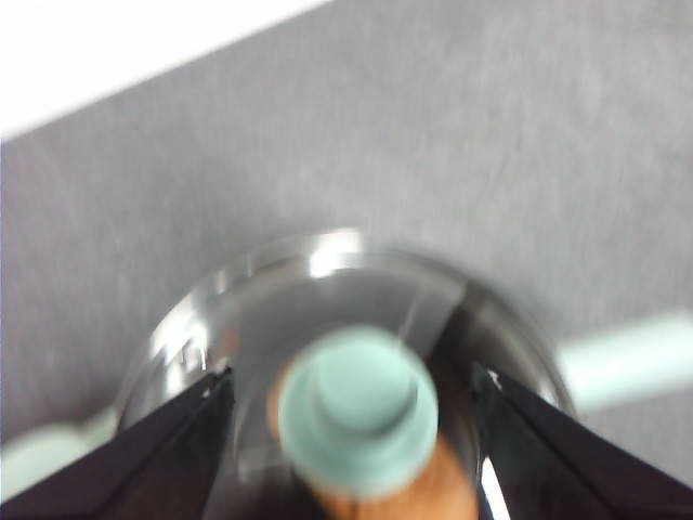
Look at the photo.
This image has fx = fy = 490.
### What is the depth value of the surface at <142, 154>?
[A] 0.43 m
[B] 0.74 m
[A]

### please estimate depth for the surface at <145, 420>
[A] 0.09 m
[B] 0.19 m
[A]

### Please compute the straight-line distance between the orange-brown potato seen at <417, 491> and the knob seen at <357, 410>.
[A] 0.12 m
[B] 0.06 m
[B]

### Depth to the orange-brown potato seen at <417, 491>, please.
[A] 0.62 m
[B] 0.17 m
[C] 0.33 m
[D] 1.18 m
[B]

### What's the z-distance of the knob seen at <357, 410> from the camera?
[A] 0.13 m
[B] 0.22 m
[A]

